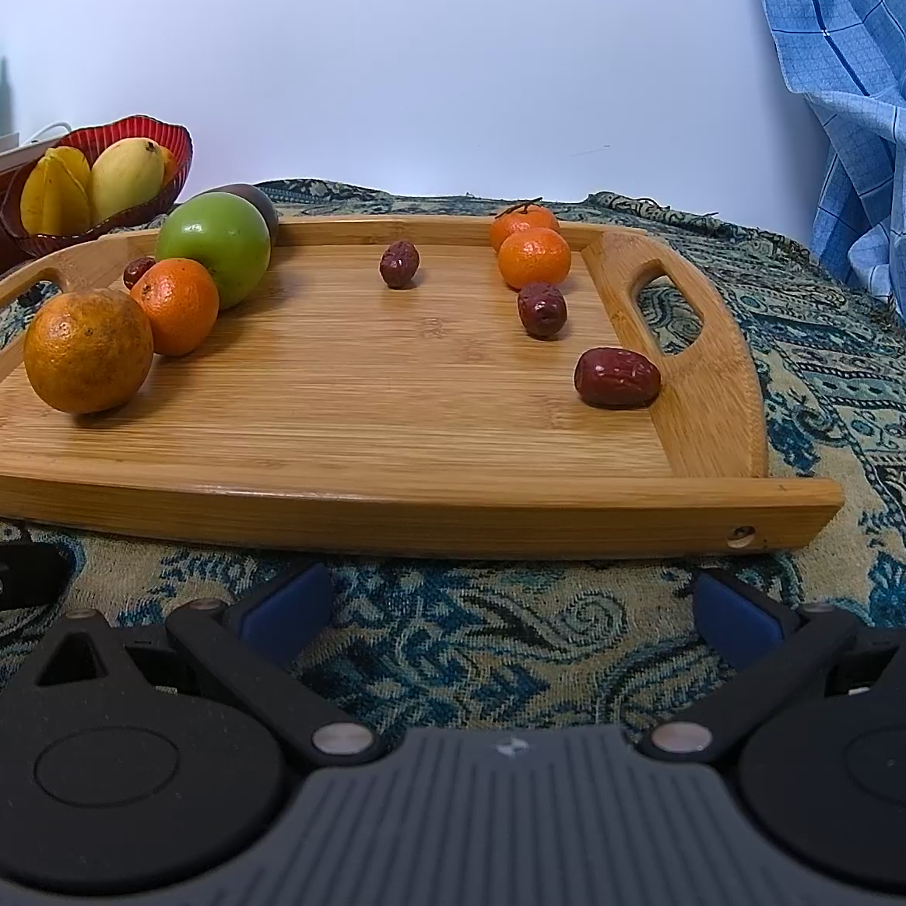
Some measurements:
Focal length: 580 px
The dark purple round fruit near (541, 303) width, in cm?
2 cm
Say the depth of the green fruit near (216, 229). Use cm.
22 cm
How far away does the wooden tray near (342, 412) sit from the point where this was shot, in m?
0.19 m
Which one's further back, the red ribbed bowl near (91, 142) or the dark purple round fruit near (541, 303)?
the red ribbed bowl
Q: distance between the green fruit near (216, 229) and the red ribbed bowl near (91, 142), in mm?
500 mm
